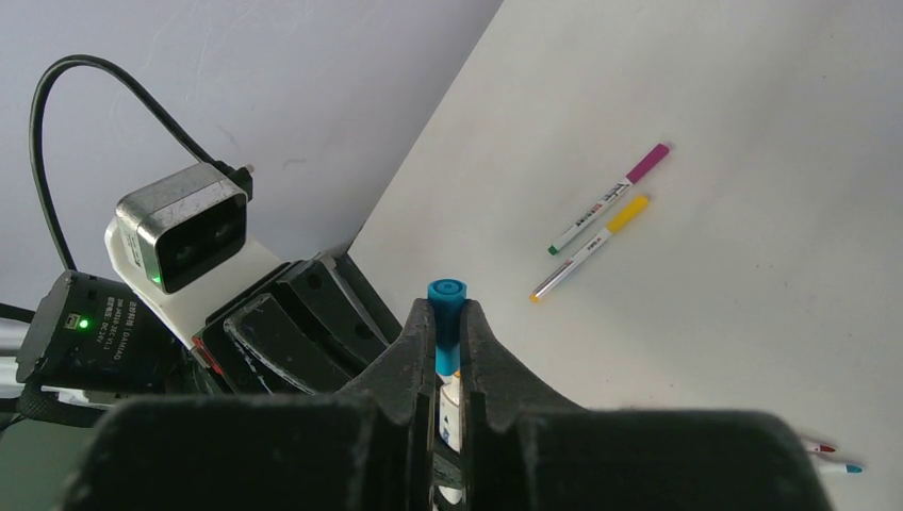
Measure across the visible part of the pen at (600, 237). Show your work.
Physical size ≈ 14.2 cm
Opposite edges: (531, 299), (645, 198)
Size in the image = √((645 - 531)² + (299 - 198)²) = 152 px
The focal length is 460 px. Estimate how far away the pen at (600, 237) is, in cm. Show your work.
Depth = focal length × physical size / size in the image = 460 × 14.2 / 152 = 43.0 cm
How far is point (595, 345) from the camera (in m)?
0.400
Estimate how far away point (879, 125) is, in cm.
31.3
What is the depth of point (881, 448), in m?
0.262
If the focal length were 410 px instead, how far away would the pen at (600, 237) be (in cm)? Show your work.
Depth = focal length × physical size / size in the image = 410 × 14.2 / 152 = 38.3 cm
